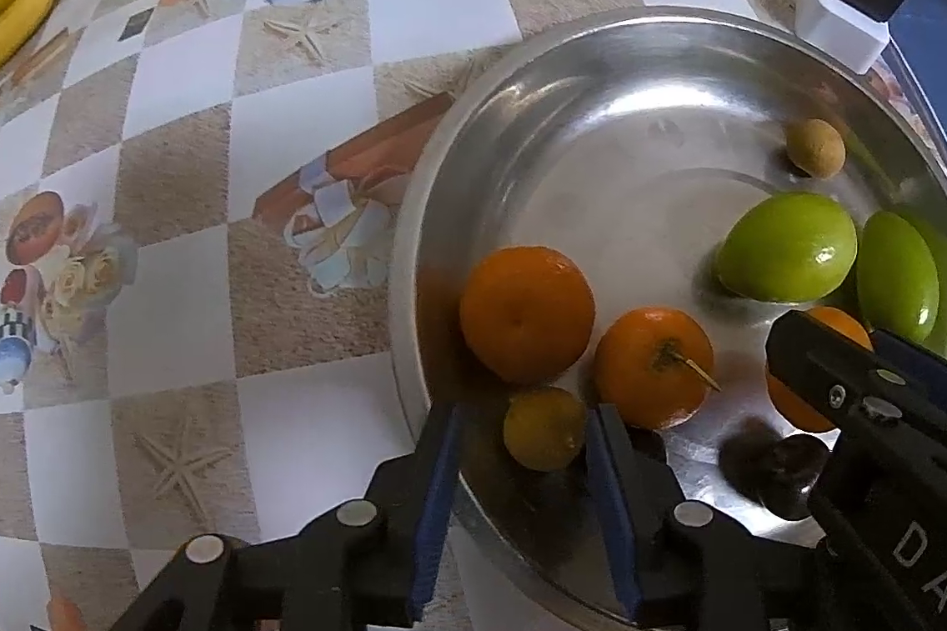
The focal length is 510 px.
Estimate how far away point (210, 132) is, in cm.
19.1
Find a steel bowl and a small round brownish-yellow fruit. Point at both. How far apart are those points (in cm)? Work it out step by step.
Steel bowl: pixel (618, 140), depth ≈ 19.5 cm
Small round brownish-yellow fruit: pixel (543, 423), depth ≈ 14.5 cm
Difference across the image ≈ 10.2 cm
Depth difference = 19.5 − 14.5 = 5.0 cm
Total distance = √(difference across the image² + depth difference²) = √(10.2² + 5.0²) = 11.4 cm
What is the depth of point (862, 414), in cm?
6.3
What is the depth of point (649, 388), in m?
0.139
